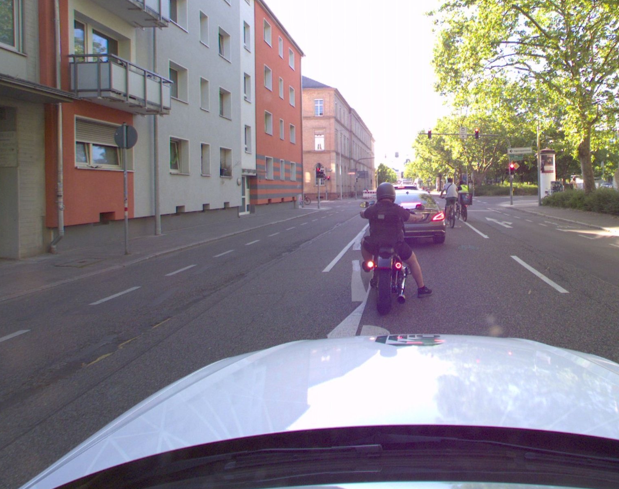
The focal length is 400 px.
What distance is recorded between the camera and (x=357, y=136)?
65011mm

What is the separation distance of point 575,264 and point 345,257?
469 cm

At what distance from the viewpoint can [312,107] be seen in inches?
1892

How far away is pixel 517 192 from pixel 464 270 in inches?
1839

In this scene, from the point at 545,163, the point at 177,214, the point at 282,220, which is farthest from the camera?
the point at 545,163

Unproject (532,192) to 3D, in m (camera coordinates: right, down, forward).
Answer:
(28.55, -6.18, 45.67)

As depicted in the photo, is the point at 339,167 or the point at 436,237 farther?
the point at 339,167

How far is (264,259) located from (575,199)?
17.4 m

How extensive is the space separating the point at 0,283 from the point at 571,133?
69.2 feet

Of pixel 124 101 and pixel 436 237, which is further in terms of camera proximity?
pixel 124 101

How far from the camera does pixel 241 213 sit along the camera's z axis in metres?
22.6

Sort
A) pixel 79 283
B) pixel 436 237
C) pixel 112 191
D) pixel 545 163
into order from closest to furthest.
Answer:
pixel 79 283 < pixel 436 237 < pixel 112 191 < pixel 545 163

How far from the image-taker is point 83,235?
12379 mm

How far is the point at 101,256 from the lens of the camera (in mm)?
10956

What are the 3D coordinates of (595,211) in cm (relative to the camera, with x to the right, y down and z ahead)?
(1335, -132, 1611)

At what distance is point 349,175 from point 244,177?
38.8 meters

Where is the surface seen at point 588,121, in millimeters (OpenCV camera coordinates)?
(14266, -6078, 17139)

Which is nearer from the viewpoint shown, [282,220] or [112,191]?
[112,191]

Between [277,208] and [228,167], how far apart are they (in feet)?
24.4

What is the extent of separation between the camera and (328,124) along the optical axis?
4785 centimetres

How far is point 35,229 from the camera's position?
11025 mm

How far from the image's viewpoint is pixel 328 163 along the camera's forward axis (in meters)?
48.5

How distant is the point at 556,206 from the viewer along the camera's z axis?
2087 cm
